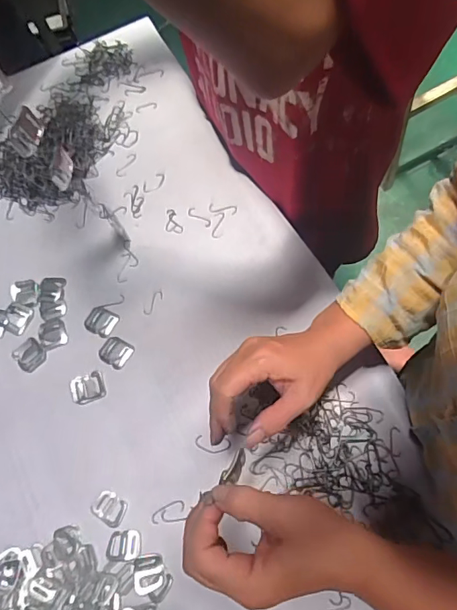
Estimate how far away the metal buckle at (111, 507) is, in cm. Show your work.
Edge pixels: (96, 499), (123, 518)
Real span ~ 3.3 cm
Span in pixels = sqrt((123 - 96)**2 + (518 - 499)**2) = 33 px
Focal length ~ 460 px
Depth = focal length * real span / span in pixels = 460 * 3.3 / 33 = 46.0 cm
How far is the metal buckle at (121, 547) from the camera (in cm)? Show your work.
Edge pixels: (107, 547), (141, 546)
Real span ~ 3.3 cm
Span in pixels = sqrt((141 - 107)**2 + (547 - 546)**2) = 34 px
Depth = focal length * real span / span in pixels = 460 * 3.3 / 34 = 44.6 cm
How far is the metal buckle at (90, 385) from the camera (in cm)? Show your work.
Edge pixels: (71, 394), (104, 383)
Real span ~ 3.9 cm
Span in pixels = sqrt((104 - 71)**2 + (394 - 383)**2) = 35 px
Depth = focal length * real span / span in pixels = 460 * 3.9 / 35 = 51.3 cm
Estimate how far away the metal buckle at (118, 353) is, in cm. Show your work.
Edge pixels: (103, 344), (127, 360)
Real span ~ 3.4 cm
Span in pixels = sqrt((127 - 103)**2 + (360 - 344)**2) = 29 px
Depth = focal length * real span / span in pixels = 460 * 3.4 / 29 = 53.9 cm
